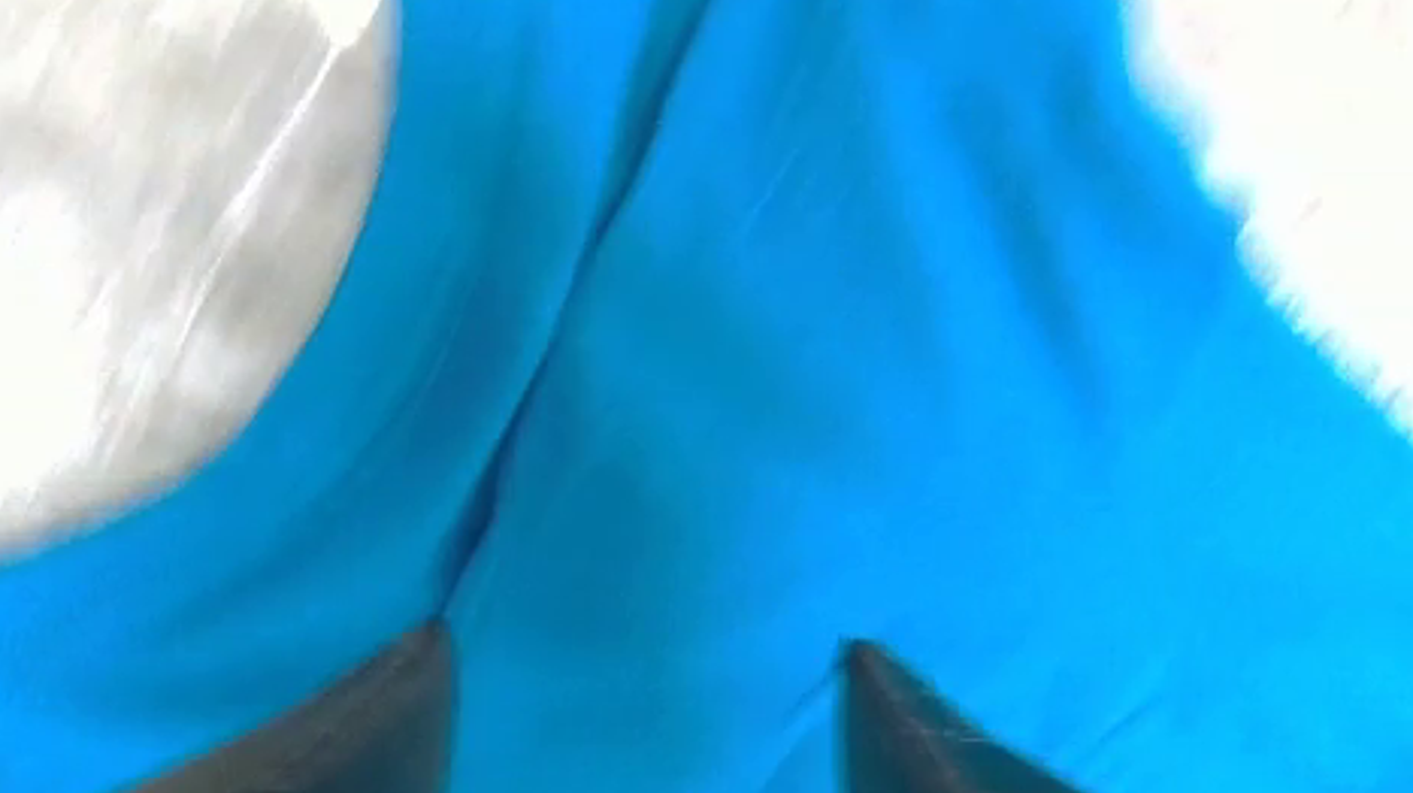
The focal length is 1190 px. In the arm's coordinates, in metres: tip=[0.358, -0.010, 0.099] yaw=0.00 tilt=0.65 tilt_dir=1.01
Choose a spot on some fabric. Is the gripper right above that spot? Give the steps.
Fabric: pixel (797, 307)
Where the gripper would land: (491, 472)
Offset right in the image ≈ 0.061 m
Offset up in the image ≈ 0.028 m
Image right, in the arm's axes = (cos(yaw), sin(yaw)) = (cos(0.00), sin(0.00)) = (1.000, 0.000)
Image up, in the arm's axes = (-sin(yaw), cos(yaw)) = (0.000, 1.000)
Move = offset right × image right + offset up × image up = 0.061 × (1.000, 0.000) + 0.028 × (0.000, 1.000) = (0.061, 0.028) m
Goal = tip + move = (0.358, -0.010) + (0.061, 0.028) = (0.419, 0.018) m
Distance to move = √(0.061² + 0.028²) = 0.067 m
Lined up (within 0.02 m)? 0.067 ≥ 0.02, so no
